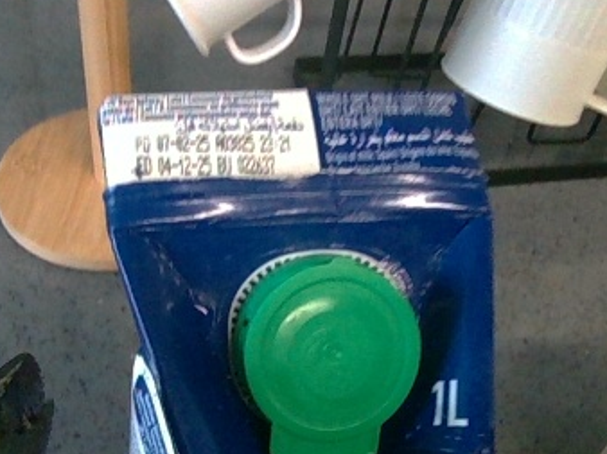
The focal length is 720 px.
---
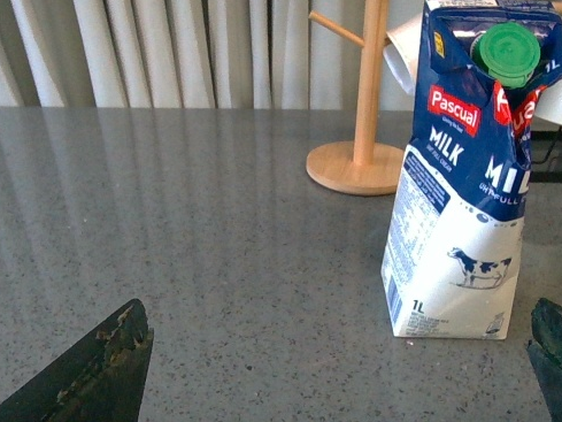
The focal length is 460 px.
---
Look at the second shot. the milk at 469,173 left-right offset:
Right: 85 millimetres
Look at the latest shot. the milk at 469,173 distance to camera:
241 millimetres
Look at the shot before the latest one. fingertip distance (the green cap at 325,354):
10 millimetres
